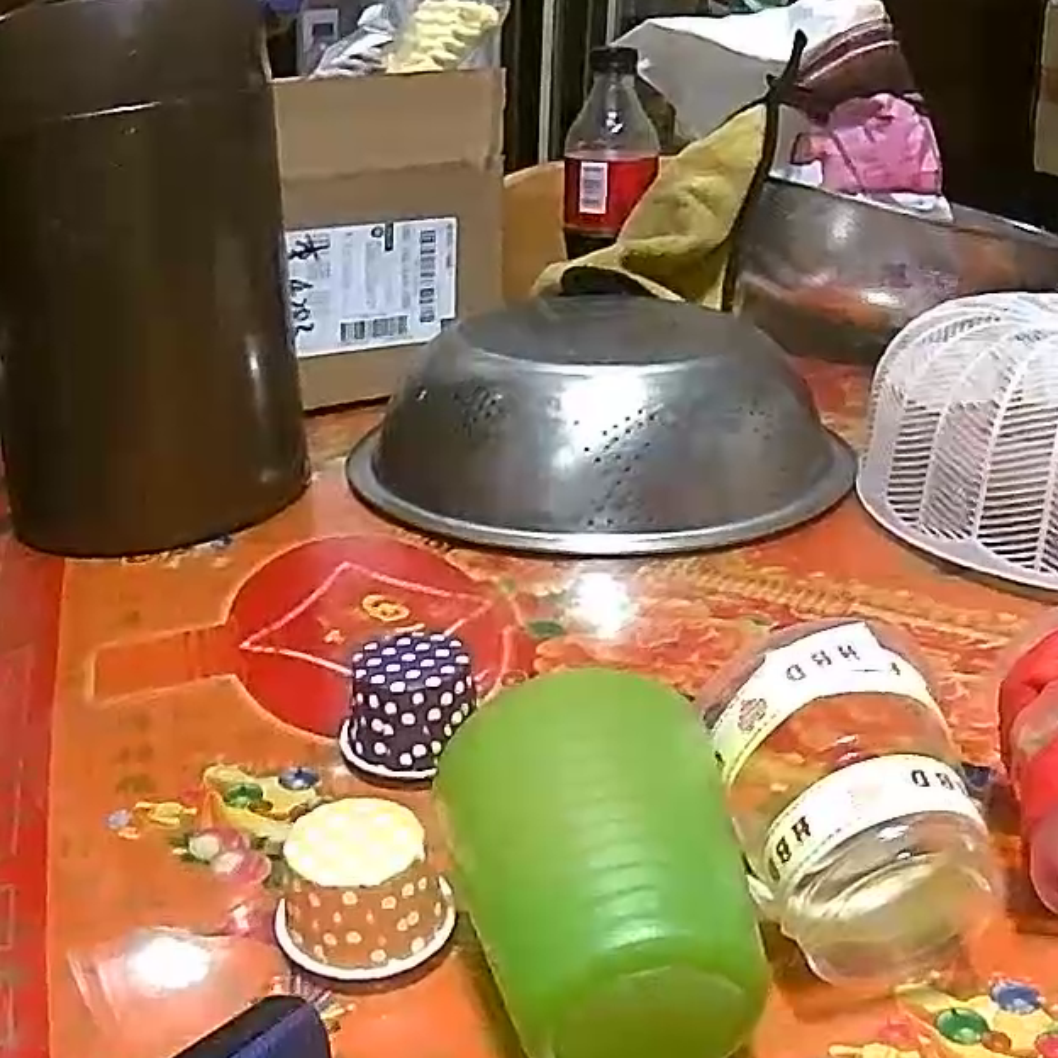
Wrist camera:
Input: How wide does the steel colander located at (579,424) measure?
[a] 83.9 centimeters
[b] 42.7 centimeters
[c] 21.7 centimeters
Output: [c]
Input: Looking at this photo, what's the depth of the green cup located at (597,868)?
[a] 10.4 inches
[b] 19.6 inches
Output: [a]
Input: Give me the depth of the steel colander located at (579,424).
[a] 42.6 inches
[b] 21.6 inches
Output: [b]
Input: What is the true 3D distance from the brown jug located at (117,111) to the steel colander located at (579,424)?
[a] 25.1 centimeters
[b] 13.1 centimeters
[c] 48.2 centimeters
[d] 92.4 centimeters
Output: [a]
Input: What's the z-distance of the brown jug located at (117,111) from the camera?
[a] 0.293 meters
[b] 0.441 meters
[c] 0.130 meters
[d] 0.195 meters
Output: [b]
